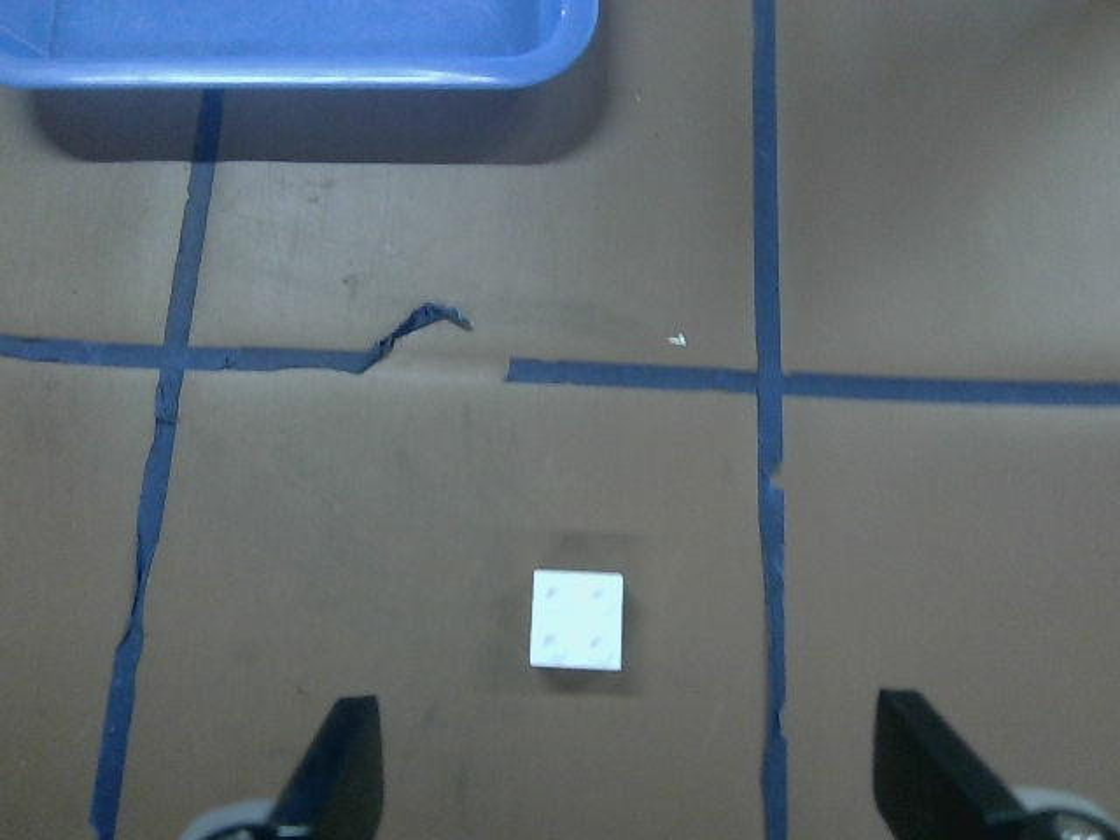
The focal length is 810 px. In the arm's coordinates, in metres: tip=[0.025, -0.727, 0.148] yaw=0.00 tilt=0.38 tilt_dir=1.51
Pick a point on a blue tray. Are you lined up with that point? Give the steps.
Blue tray: at (56, 42)
Where the gripper would land: (592, 682)
Offset right in the picture: about -0.228 m
Offset up in the picture: about 0.273 m
Picture right, in the arm's axes = (cos(yaw), sin(yaw)) = (cos(0.00), sin(0.00)) = (1.000, 0.000)
Picture up, in the arm's axes = (-sin(yaw), cos(yaw)) = (0.000, 1.000)
Move = offset right * picture right + offset up * picture up = -0.228 * (1.000, 0.000) + 0.273 * (0.000, 1.000) = (-0.228, 0.273) m
Goal = tip + move = (0.025, -0.727) + (-0.228, 0.273) = (-0.203, -0.454) m
Distance to move = sqrt((-0.228)^2 + 0.273^2) = 0.356 m
Lined up (within 0.02 m)? 0.356 >= 0.02, so no
